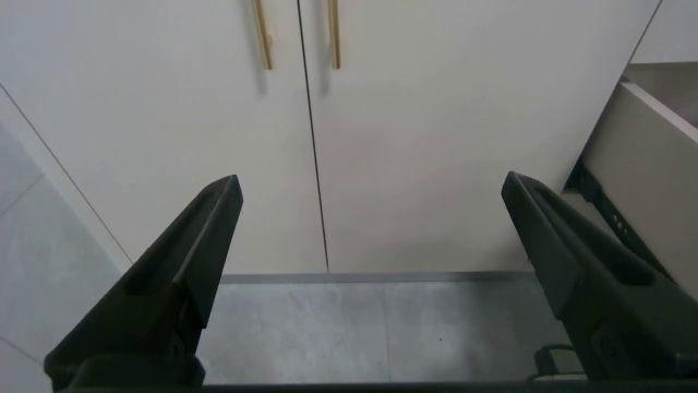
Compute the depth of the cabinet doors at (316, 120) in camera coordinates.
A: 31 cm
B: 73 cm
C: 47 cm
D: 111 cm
C: 47 cm
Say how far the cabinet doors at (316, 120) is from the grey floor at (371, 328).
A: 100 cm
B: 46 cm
B: 46 cm
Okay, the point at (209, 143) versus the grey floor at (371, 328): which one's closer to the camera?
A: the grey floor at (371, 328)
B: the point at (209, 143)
B: the point at (209, 143)
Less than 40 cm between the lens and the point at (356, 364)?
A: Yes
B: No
B: No
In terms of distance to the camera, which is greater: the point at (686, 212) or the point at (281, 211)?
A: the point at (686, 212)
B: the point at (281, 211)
B: the point at (281, 211)
